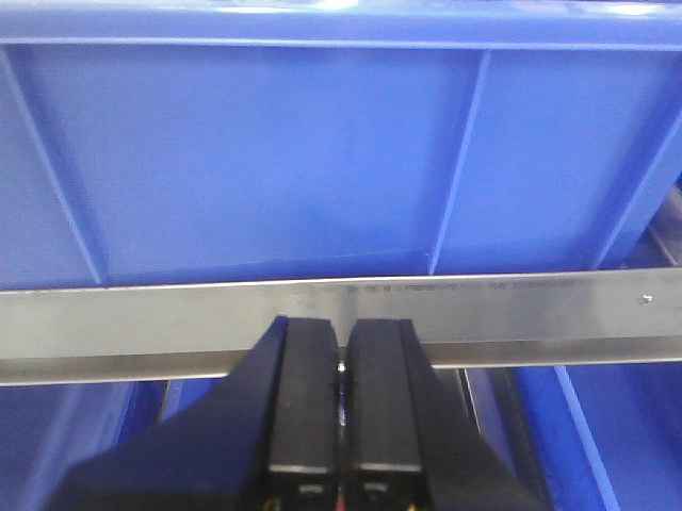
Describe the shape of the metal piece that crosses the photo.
A long, straight, flat bar
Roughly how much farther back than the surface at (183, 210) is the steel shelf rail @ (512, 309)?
The steel shelf rail @ (512, 309) sits deeper in the scene than the surface at (183, 210), by 53 mm.
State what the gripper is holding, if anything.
The gripper doesn't appear to be holding anything.
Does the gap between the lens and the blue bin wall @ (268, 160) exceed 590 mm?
no
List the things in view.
Blue plastic bins with ribbed walls, a silver metal rail and a pair of dark gripper fingers are in view.
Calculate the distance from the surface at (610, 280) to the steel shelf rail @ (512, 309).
The estimated distance from the steel shelf rail @ (512, 309) to the surface at (610, 280) is 55 mm.
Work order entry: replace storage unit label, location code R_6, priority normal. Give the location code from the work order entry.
The location code is R_6.
